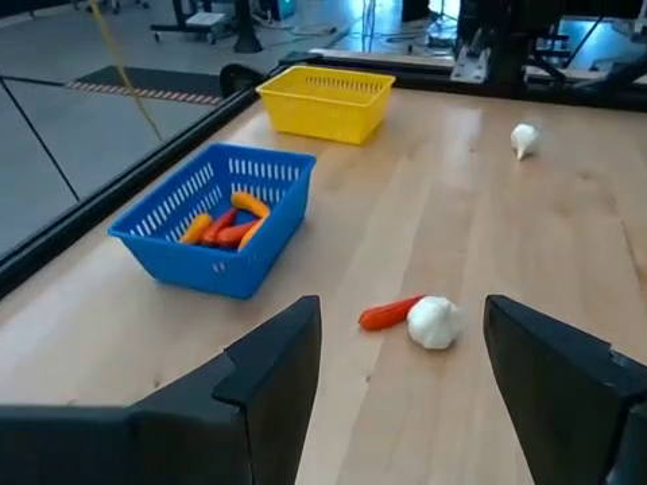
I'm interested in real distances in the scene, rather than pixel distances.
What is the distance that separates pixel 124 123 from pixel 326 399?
2.884 m

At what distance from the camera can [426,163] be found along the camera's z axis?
0.503 meters

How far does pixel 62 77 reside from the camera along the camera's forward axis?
3404 mm

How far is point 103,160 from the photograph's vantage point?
2400 mm

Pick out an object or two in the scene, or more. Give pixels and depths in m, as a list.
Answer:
- blue basket [219, 229]: 0.403 m

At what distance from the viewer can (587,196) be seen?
43.2 centimetres

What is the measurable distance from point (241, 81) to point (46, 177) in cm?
202.5

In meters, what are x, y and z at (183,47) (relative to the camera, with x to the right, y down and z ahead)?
(-1.194, -1.684, 3.898)

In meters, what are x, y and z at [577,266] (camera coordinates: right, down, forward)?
(0.216, 0.020, 0.351)

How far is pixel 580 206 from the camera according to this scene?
0.417 metres

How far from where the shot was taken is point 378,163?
509 mm

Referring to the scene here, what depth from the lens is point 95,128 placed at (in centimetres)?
273.1

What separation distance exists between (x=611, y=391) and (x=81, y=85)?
387.2cm

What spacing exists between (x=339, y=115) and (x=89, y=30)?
16.405 feet

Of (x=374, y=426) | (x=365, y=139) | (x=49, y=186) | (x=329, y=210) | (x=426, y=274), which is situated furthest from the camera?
(x=49, y=186)

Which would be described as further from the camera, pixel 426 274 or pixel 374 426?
pixel 426 274

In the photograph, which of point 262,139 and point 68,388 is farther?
point 262,139

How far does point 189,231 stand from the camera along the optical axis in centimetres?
40.2
